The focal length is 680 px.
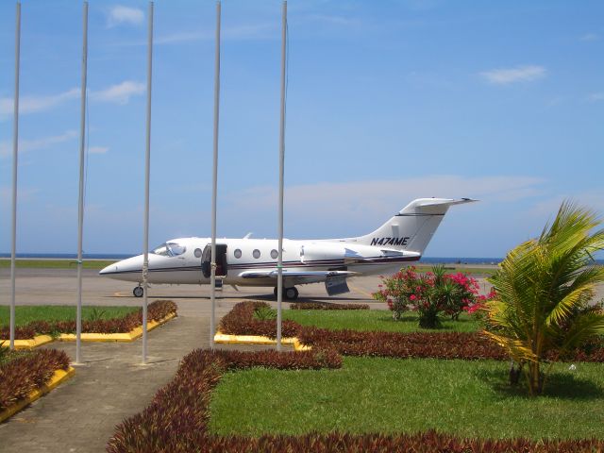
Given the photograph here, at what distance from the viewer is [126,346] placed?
1379 cm

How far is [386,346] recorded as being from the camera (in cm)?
1265

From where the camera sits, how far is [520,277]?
30.4 feet

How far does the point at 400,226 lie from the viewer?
29.8 m

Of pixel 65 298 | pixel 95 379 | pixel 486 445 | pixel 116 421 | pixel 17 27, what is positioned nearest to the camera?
pixel 486 445

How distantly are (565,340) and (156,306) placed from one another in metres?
12.3

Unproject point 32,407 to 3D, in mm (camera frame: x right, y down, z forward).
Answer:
(-3341, 2241, 8461)

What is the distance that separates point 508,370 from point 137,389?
5897 millimetres

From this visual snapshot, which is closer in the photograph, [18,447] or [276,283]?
[18,447]

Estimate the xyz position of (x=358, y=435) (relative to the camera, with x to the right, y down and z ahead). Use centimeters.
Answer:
(54, 202, 658)

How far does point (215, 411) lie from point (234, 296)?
76.1ft

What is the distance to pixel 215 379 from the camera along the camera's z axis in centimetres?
965

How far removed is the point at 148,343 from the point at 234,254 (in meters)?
15.1

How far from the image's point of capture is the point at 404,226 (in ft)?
97.6

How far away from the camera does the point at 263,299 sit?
29.5 meters

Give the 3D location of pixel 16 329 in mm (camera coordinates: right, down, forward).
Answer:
(-5835, 2112, 13945)

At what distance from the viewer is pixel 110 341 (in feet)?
47.3

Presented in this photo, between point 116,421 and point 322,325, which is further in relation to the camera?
point 322,325

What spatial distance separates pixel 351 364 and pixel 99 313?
9105 mm

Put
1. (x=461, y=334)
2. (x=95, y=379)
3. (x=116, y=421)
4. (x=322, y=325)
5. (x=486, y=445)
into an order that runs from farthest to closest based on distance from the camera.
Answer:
(x=322, y=325) → (x=461, y=334) → (x=95, y=379) → (x=116, y=421) → (x=486, y=445)

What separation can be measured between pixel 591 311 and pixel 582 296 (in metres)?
0.25

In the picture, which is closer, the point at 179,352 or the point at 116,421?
the point at 116,421

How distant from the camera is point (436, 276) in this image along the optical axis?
1788cm
